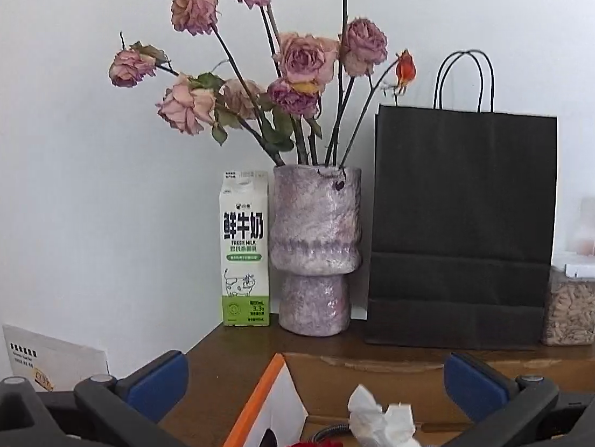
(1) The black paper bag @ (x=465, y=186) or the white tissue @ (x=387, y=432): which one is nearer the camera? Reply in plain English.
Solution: Of the black paper bag @ (x=465, y=186) and the white tissue @ (x=387, y=432), the camera is closer to the white tissue.
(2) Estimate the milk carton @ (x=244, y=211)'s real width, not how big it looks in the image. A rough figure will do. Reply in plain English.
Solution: A gripper closing on the milk carton @ (x=244, y=211) needs an opening of about 7 cm.
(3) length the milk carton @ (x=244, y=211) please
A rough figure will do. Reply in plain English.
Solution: The longest side of the milk carton @ (x=244, y=211) is approximately 23 cm.
